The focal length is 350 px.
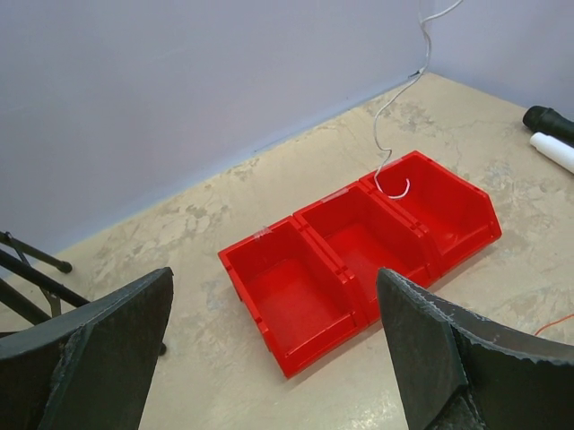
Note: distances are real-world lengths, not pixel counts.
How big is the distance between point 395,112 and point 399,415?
2.094 ft

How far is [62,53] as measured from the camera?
0.520m

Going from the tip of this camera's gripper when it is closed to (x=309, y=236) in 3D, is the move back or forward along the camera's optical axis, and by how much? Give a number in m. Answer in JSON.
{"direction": "forward", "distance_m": 0.329}

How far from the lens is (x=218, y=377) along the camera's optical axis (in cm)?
44.0

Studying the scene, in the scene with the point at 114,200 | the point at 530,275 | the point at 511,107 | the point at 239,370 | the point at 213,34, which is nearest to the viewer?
the point at 239,370

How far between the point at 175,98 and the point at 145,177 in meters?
0.167

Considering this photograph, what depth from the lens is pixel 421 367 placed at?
99 mm

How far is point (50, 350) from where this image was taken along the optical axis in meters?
0.071

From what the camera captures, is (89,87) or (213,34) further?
(213,34)

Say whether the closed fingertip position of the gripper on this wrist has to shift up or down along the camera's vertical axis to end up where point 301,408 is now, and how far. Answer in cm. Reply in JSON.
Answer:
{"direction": "down", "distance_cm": 19.7}

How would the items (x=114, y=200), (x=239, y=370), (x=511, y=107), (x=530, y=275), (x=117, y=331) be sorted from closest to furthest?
1. (x=117, y=331)
2. (x=239, y=370)
3. (x=530, y=275)
4. (x=114, y=200)
5. (x=511, y=107)

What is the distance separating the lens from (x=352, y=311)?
42.8 cm

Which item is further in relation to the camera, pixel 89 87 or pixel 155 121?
pixel 155 121

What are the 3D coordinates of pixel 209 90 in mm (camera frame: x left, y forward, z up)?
(160, 668, 244)

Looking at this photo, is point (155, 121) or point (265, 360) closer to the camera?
point (265, 360)

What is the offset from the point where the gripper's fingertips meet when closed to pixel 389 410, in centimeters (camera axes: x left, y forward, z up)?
(-11.7, 24.2, -19.3)

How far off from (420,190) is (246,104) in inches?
15.29

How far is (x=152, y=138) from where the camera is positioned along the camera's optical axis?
657 millimetres

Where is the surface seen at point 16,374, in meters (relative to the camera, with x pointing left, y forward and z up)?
(0.050, 0.063, -0.028)

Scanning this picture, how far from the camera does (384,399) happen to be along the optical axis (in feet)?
1.307

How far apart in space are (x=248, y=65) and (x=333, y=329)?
52.4 centimetres

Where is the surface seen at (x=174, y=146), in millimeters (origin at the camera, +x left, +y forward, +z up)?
(234, 689, 141)

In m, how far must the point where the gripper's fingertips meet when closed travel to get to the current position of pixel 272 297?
0.372

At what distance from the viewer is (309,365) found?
43.6cm

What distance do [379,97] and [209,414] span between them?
765mm

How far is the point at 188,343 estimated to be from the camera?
0.478 meters

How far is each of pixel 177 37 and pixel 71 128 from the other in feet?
0.771
